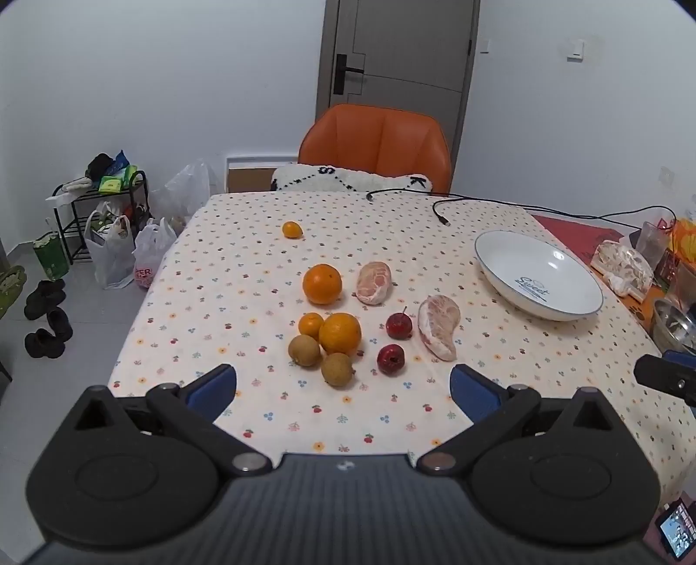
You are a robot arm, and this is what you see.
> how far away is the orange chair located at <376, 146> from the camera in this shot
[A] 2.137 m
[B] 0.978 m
B
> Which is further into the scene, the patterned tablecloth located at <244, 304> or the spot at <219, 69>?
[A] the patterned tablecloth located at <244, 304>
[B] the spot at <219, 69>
B
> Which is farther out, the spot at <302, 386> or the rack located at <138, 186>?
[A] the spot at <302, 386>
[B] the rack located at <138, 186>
B
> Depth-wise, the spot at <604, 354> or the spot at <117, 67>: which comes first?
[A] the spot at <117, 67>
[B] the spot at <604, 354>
B
